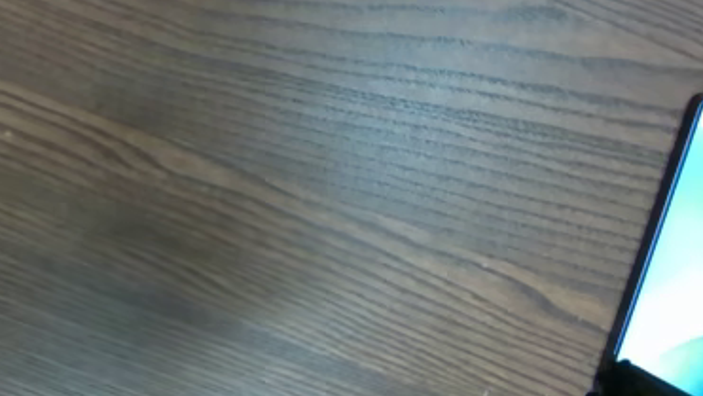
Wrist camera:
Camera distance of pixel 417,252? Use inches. 11.9 inches or so.
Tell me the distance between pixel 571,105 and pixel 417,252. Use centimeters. Straight line: 10.0 centimeters.
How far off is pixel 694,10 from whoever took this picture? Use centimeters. Estimated at 30.6 centimeters.
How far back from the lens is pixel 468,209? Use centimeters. Roughly 30.3 centimeters.
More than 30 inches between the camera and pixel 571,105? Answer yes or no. No.
